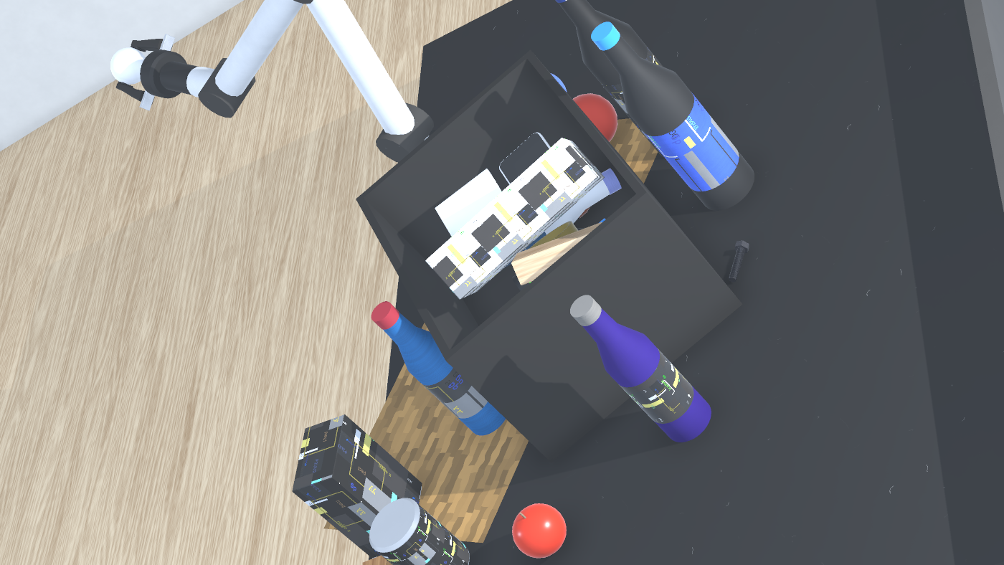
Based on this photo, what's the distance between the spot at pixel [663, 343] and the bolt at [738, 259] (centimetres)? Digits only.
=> 15
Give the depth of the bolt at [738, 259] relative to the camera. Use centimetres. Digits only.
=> 241
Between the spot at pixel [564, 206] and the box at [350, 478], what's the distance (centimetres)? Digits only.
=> 42
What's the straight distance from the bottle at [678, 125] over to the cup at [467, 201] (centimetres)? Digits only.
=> 29
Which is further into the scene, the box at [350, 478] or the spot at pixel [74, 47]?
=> spot at pixel [74, 47]
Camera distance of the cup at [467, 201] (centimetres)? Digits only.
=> 251
